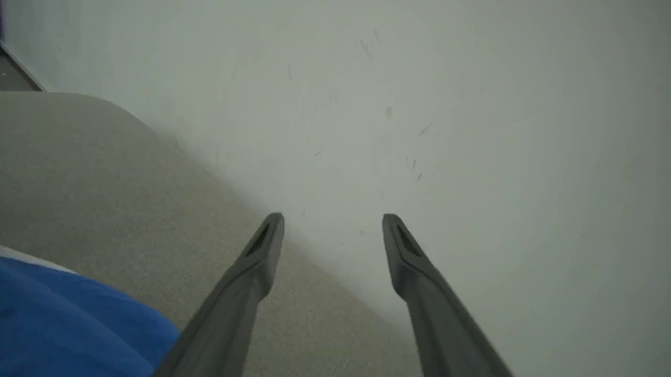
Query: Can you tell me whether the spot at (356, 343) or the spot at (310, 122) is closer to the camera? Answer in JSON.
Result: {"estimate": "spot at (356, 343)"}
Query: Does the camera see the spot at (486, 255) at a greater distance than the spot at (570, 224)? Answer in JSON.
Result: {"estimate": true}
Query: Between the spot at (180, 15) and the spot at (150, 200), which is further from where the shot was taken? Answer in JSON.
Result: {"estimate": "spot at (180, 15)"}
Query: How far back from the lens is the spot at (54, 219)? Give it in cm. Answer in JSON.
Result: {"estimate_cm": 27.2}
